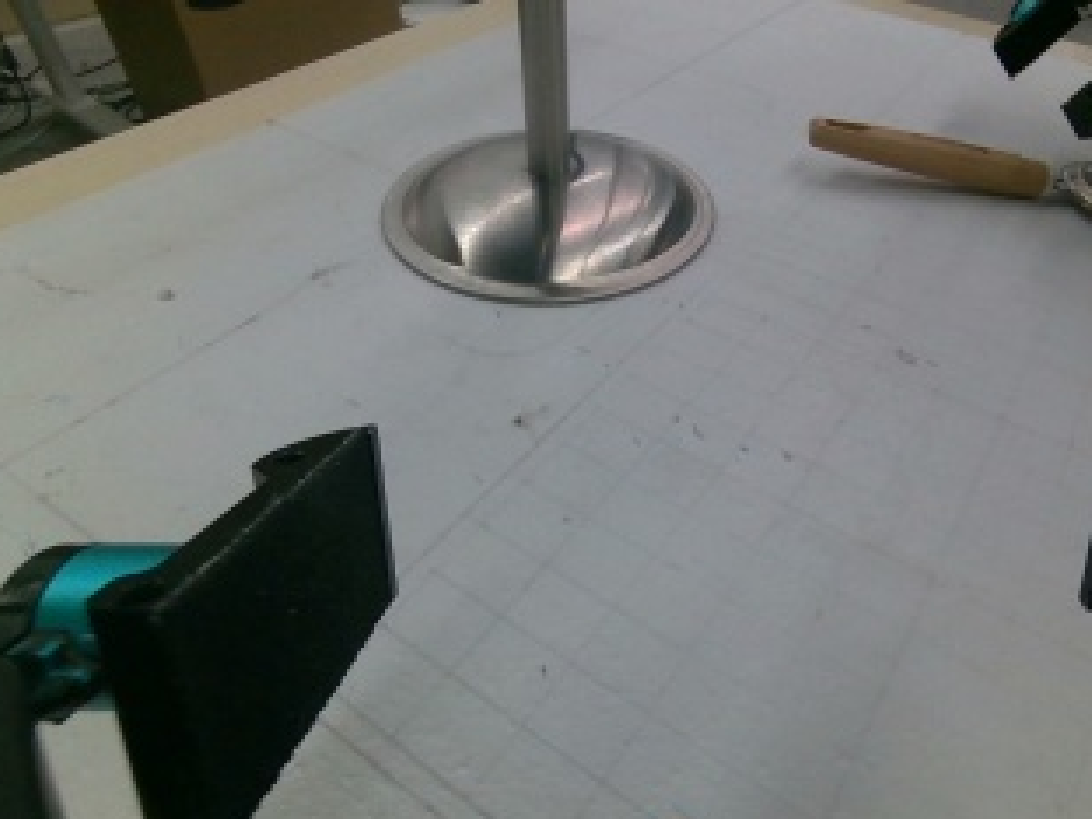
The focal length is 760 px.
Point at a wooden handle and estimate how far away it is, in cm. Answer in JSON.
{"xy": [953, 162], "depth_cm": 37.1}
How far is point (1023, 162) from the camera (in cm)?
37.2
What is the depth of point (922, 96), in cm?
47.0
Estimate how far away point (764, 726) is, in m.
0.187
